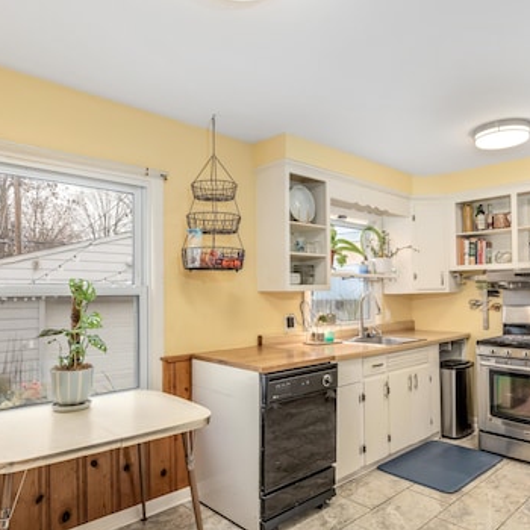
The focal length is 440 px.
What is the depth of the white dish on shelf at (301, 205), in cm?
343.4
